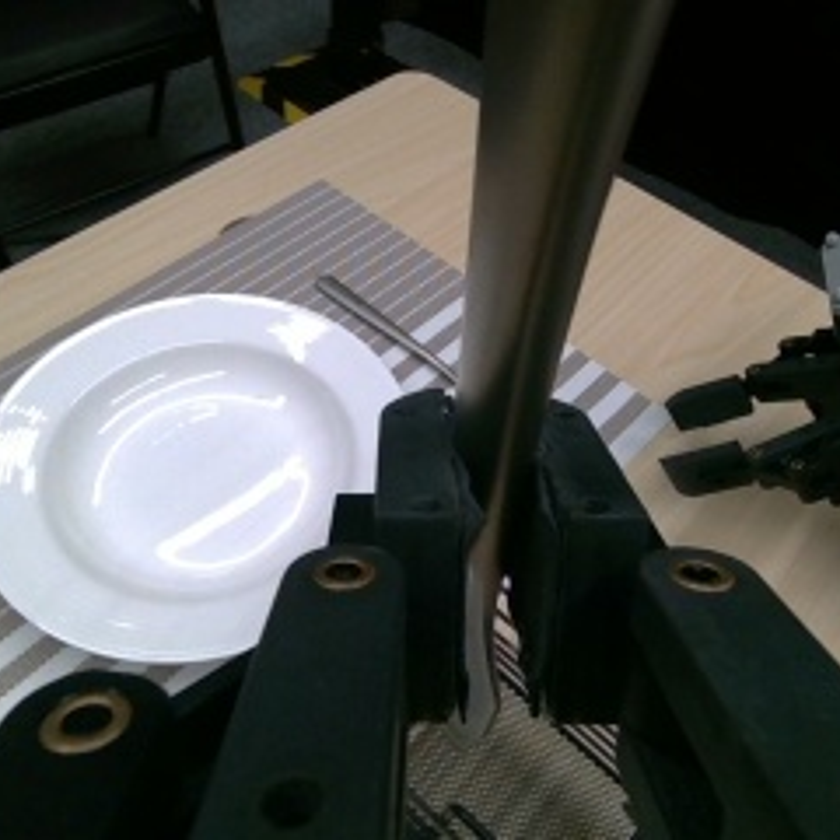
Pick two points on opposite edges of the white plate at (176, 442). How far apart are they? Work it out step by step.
True size ~ 20.6 cm
Edges: (46, 628), (293, 306)
Apparent size = sqrt((293 - 46)**2 + (628 - 306)**2) = 406 px
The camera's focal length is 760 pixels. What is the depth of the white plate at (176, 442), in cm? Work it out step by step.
Distance from the camera = focal length * true size / apparent size = 760 * 20.6 / 406 = 38.6 cm
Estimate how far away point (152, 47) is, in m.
1.07
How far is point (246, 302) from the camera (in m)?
0.43
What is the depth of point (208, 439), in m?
0.41
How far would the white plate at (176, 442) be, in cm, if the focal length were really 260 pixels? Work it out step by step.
Distance from the camera = focal length * true size / apparent size = 260 * 20.6 / 406 = 13.2 cm
